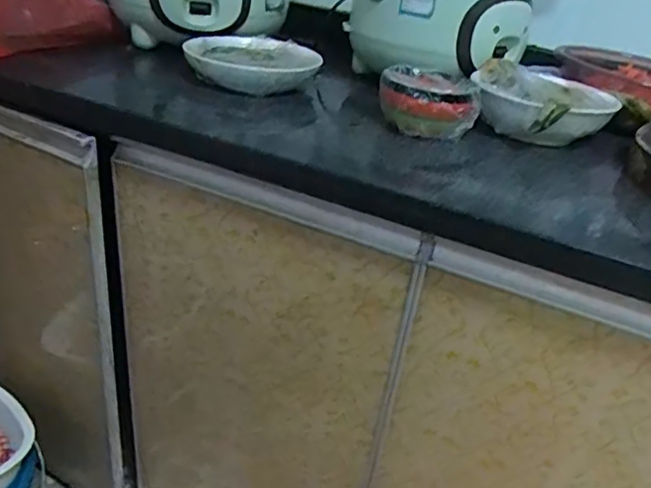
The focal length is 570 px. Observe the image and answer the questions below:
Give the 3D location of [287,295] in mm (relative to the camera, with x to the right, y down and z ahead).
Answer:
(-46, 61, 683)

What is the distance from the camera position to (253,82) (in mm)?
728

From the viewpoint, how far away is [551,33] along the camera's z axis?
0.92 metres

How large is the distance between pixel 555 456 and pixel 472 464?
3.82 inches

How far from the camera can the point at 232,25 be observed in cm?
88.5

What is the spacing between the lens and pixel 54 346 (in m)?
1.00

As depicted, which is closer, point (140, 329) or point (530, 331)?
point (530, 331)

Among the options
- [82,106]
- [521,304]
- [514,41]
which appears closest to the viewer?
[521,304]

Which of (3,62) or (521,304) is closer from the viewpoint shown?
(521,304)

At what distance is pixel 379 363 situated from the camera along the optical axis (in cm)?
65.9

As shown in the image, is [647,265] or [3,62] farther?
[3,62]

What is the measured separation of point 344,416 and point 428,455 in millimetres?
112

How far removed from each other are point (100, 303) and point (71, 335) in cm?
23.0

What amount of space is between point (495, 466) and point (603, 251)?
0.32 meters

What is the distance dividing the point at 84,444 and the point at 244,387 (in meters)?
0.44

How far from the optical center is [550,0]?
90.0cm

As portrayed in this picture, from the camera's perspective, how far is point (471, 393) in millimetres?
622

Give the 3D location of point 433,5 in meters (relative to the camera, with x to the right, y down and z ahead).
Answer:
(0.138, -0.306, 0.729)

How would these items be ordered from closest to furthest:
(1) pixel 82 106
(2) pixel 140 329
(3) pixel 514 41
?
(1) pixel 82 106, (3) pixel 514 41, (2) pixel 140 329

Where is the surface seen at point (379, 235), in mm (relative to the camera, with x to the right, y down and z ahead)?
(56, -9, 591)

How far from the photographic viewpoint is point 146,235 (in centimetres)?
74.6

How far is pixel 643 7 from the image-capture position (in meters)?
0.85

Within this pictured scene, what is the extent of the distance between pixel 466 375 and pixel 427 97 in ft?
1.00
